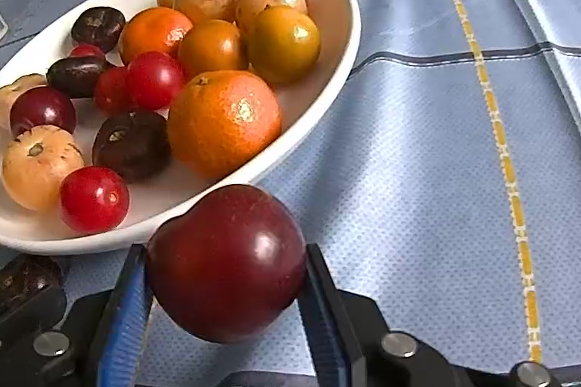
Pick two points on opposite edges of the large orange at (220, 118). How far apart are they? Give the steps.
Actual span: about 4.9 cm
Edge pixels: (174, 155), (266, 83)
Apparent span = sqrt((266 - 174)^2 + (155 - 83)^2) = 117 px
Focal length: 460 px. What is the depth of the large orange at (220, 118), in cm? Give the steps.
Distance from the camera = focal length * actual span / apparent span = 460 * 4.9 / 117 = 19.3 cm
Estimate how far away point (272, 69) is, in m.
0.226
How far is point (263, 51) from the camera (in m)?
0.224
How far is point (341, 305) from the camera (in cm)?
8.9
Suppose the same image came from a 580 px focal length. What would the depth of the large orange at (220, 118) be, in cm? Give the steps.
Distance from the camera = focal length * actual span / apparent span = 580 * 4.9 / 117 = 24.3 cm
